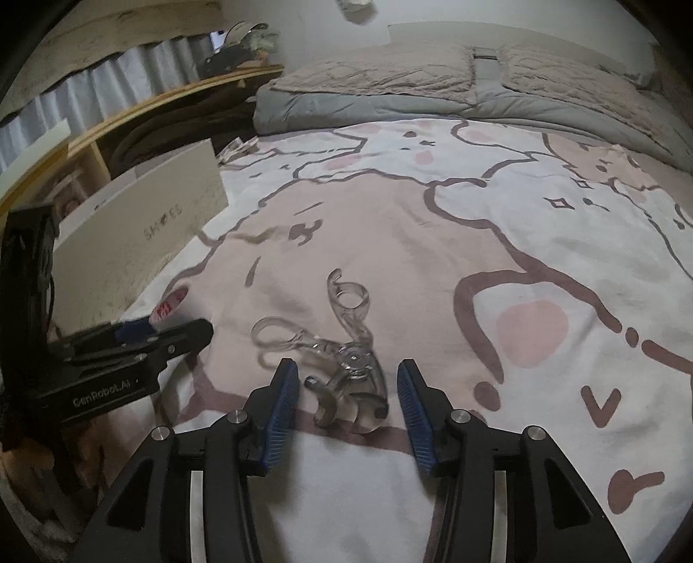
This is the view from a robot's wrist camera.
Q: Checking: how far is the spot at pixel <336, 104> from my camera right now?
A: It's roughly 26.8in from the lens.
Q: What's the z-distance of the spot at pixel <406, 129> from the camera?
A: I'd say 16.7in.
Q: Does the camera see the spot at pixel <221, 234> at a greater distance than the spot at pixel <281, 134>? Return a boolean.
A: false
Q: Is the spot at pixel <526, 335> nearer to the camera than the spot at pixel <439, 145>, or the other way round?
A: It looks like the spot at pixel <526, 335> is nearer.
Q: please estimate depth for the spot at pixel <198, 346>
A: That's 5.9in.
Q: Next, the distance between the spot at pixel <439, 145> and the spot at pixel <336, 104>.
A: Just about 20.5in.
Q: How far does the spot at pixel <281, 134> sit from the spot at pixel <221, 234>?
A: About 28.1in, straight-line.
